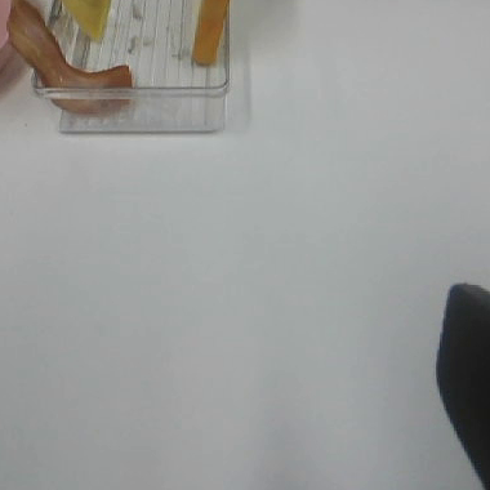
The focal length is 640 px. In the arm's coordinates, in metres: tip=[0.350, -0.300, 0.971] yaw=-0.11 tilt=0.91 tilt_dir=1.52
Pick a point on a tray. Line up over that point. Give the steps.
Tray: pixel (178, 94)
Spot straight below the gripper: (229, 468)
Gap right in the image ≈ -0.026 m
Gap up in the image ≈ 0.218 m
Image right, in the arm's axes = (cos(yaw), sin(yaw)) = (cos(-0.11), sin(-0.11)) = (0.994, -0.110)
Image up, in the arm's axes = (-sin(yaw), cos(yaw)) = (0.110, 0.994)
Move = gap right × image right + gap up × image up = -0.026 × (0.994, -0.110) + 0.218 × (0.110, 0.994) = (-0.002, 0.220) m
Target = tip + move = (0.350, -0.300) + (-0.002, 0.220) = (0.348, -0.080) m
Length of the move = √((-0.002)² + 0.220²) = 0.220 m
Lined up already (within 0.02 m)? 0.220 ≥ 0.02, so no
